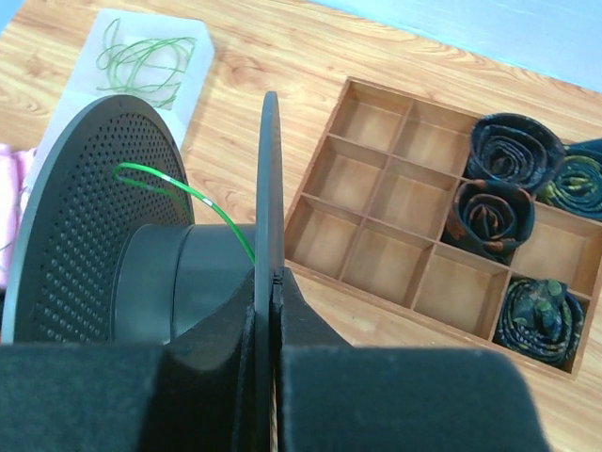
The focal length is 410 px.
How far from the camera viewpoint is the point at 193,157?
0.574 metres

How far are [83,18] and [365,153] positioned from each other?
53.5cm

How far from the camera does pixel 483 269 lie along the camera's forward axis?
48.4 cm

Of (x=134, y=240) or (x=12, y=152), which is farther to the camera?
(x=12, y=152)

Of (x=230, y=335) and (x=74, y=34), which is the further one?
(x=74, y=34)

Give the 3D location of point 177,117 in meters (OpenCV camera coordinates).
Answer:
(-0.171, -0.150, 0.553)

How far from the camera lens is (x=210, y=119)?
58.8 centimetres

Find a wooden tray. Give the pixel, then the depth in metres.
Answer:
(364,180), 0.538 metres

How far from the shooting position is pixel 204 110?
0.592 metres

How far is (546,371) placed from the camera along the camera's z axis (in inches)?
16.55

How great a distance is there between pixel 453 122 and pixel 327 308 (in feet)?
0.946

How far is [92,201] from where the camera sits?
5.38 inches

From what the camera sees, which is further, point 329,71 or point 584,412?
point 329,71

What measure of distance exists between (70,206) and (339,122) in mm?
450

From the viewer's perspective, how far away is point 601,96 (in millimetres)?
541

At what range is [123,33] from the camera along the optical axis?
0.620m

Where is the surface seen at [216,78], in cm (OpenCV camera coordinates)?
(-12.7, -22.3, 60.5)

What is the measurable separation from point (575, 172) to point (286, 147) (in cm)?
35.5
